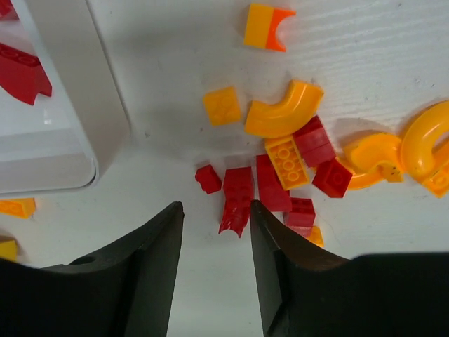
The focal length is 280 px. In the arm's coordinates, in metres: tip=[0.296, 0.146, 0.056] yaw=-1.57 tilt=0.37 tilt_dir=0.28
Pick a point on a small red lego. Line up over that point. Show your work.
Small red lego: at (332, 177)
Where the gripper would land: (220, 185)
Gap right in the picture ≈ 0.062 m
Gap up in the picture ≈ 0.013 m
Picture right, in the arm's axes = (cos(yaw), sin(yaw)) = (cos(-1.57), sin(-1.57)) = (0.001, -1.000)
Picture up, in the arm's axes = (-sin(yaw), cos(yaw)) = (1.000, 0.001)
Move = gap right × picture right + gap up × picture up = 0.062 × (0.001, -1.000) + 0.013 × (1.000, 0.001) = (0.013, -0.062) m
New position = tip + move = (0.296, 0.146) + (0.013, -0.062) = (0.309, 0.084) m
Length of the move = √(0.013² + (-0.062)²) = 0.063 m
Already lined up (within 0.02 m)? 0.063 ≥ 0.02, so no
